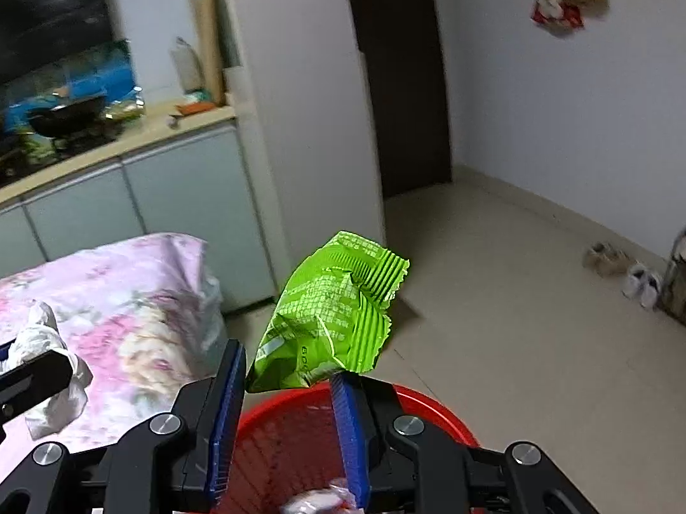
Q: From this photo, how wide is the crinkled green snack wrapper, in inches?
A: 1.4 in
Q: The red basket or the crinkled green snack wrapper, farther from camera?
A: The red basket
